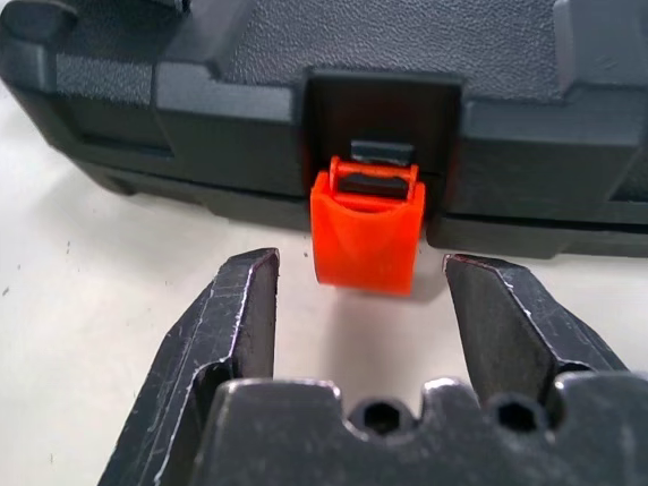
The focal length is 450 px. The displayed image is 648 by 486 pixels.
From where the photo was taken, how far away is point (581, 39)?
103mm

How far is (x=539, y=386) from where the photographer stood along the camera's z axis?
2.60 inches

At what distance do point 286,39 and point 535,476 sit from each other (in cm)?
10.7

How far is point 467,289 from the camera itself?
10.6cm

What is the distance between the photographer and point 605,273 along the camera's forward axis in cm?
14.1

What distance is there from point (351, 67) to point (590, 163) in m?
0.06

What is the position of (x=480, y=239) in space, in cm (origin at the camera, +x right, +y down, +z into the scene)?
(4.7, -0.1, 13.2)

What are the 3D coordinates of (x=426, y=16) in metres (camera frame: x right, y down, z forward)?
(0.026, -0.057, 0.112)

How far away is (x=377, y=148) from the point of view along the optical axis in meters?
0.12

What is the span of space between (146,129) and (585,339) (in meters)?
0.11

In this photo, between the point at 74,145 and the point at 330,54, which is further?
the point at 74,145

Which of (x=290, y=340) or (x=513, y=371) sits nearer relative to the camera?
(x=513, y=371)

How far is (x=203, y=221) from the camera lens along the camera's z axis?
0.16m

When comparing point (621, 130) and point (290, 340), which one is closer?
point (621, 130)

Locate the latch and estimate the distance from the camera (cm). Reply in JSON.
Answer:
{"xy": [366, 237], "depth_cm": 11.3}

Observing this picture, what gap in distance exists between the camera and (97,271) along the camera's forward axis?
0.15m

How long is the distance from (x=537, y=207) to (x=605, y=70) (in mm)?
34

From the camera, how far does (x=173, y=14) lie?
0.402 ft
